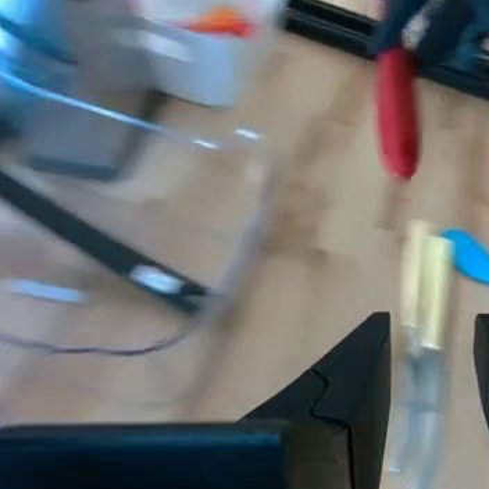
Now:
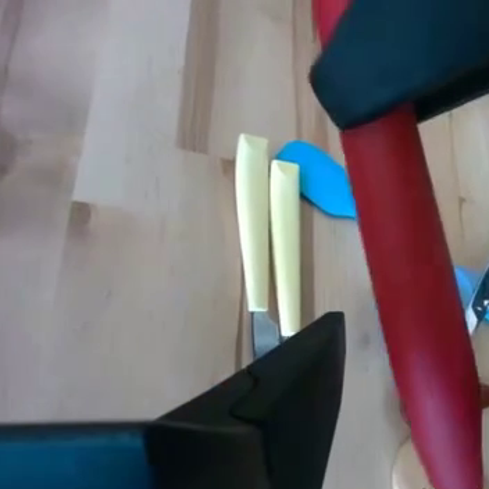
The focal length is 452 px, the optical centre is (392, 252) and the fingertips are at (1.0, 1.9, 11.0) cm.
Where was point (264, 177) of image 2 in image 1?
[422, 245]
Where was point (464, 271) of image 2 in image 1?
out of view
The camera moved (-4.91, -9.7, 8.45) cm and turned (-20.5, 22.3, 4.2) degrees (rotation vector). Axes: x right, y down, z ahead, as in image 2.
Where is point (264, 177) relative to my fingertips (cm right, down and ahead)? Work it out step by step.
Same point in image 1: (422, 245)
Lens distortion: small
With the camera's turn undone = (422, 245) rotated by (20.5, -22.3, -4.2) degrees = (227, 72)
Disparity in y = 72 - 177 = -105 px
Pixels from centre = 72 - 252 = -180 px
Depth = (focal length * move down - pixels from centre * move ahead) / disparity = (452 * (-9.7) - (-180) * 8.45) / (-105) = (-4384.4 - (-1521)) / (-105) = -2863.4 / (-105) = 27.3 cm
Right of the camera = (x - centre x) * depth / focal length = (264 - 392) * 27.3 / 452 = -7.7 cm
Down from the camera = (y - centre y) * depth / focal length = (177 - 252) * 27.3 / 452 = -4.5 cm
From the fingertips = (right, down, depth) - fingertips = (-7.7, -4.5, 27.3) - (1.0, 1.9, 11.0) = (-8.7, -6.4, 16.3) cm
Between the fingers? no
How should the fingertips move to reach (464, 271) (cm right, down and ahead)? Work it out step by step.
Same point in image 1: out of view, so can't triangulate
Depth by eye ~ 35.0 cm
Right of the camera = (x - centre x) * depth / focal length = (464 - 392) * 35.0 / 452 = 5.6 cm
Down from the camera = (y - centre y) * depth / focal length = (271 - 252) * 35.0 / 452 = 1.5 cm
From the fingertips = (right, down, depth) - fingertips = (5.6, 1.5, 35.0) - (1.0, 1.9, 11.0) = (4.6, -0.4, 24.0) cm
Between the fingers? no
